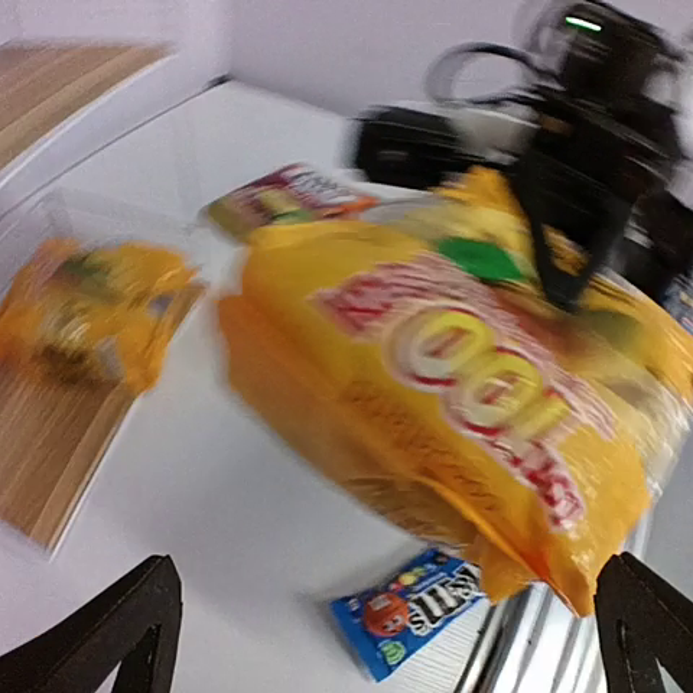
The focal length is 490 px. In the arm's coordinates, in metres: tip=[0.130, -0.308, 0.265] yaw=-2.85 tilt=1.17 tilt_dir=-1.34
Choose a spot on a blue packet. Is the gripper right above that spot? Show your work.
Blue packet: pixel (396, 617)
Spot straight below the gripper: (335, 664)
Offset right in the image ≈ 0.038 m
Offset up in the image ≈ 0.033 m
Image right, in the arm's axes = (cos(yaw), sin(yaw)) = (cos(-2.85), sin(-2.85)) = (-0.958, -0.287)
Image up, in the arm's axes = (-sin(yaw), cos(yaw)) = (0.287, -0.958)
Move = offset right * image right + offset up * image up = 0.038 * (-0.958, -0.287) + 0.033 * (0.287, -0.958) = (-0.027, -0.043) m
New position = tip + move = (0.130, -0.308) + (-0.027, -0.043) = (0.103, -0.351) m
Distance to move = sqrt((-0.027)^2 + (-0.043)^2) = 0.051 m
Lined up (within 0.02 m)? 0.051 >= 0.02, so no
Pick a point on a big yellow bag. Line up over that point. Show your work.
Big yellow bag: pixel (511, 426)
Spot straight below the gripper: (335, 664)
Offset right in the image ≈ 0.025 m
Offset up in the image ≈ 0.034 m
Image right, in the arm's axes = (cos(yaw), sin(yaw)) = (cos(-2.85), sin(-2.85)) = (-0.958, -0.287)
Image up, in the arm's axes = (-sin(yaw), cos(yaw)) = (0.287, -0.958)
Move = offset right * image right + offset up * image up = 0.025 * (-0.958, -0.287) + 0.034 * (0.287, -0.958) = (-0.014, -0.040) m
New position = tip + move = (0.130, -0.308) + (-0.014, -0.040) = (0.116, -0.348) m
Distance to move = sqrt((-0.014)^2 + (-0.040)^2) = 0.042 m
Already lined up (within 0.02 m)? 0.042 >= 0.02, so no
